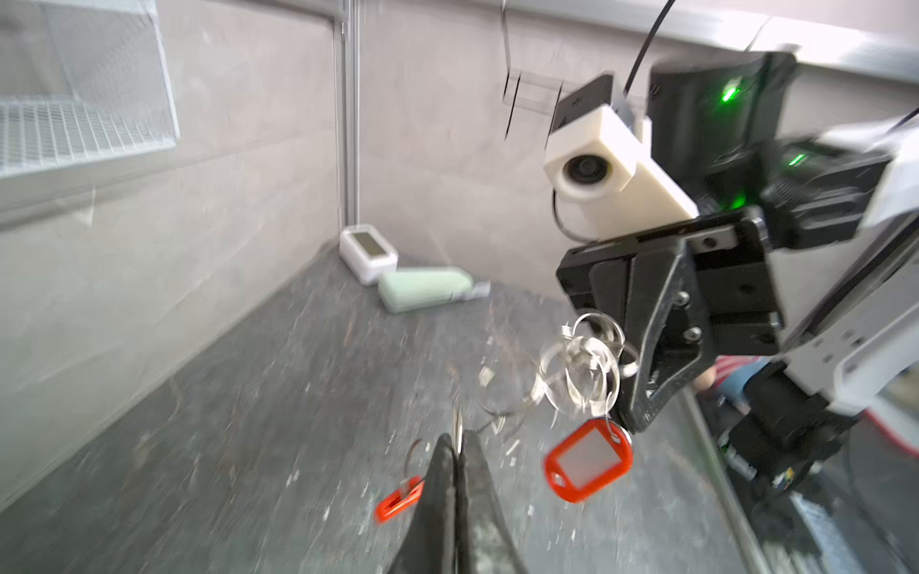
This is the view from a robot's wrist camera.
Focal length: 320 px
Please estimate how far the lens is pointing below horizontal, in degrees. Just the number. 35
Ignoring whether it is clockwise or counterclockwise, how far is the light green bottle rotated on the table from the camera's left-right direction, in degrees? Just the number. 22
